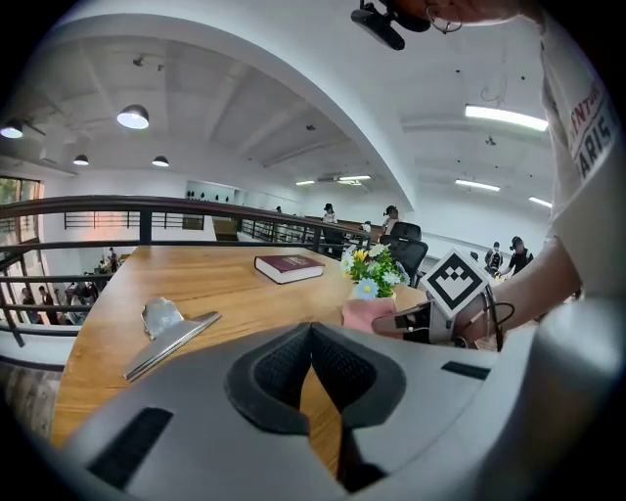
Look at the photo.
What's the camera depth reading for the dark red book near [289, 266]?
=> Around 0.48 m.
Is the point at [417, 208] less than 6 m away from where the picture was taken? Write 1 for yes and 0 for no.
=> 1
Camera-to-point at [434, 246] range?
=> Around 4.16 m.
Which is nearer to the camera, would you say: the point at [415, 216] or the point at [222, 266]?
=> The point at [222, 266].
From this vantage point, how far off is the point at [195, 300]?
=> Around 0.26 m.
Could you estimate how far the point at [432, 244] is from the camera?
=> Around 4.20 m.
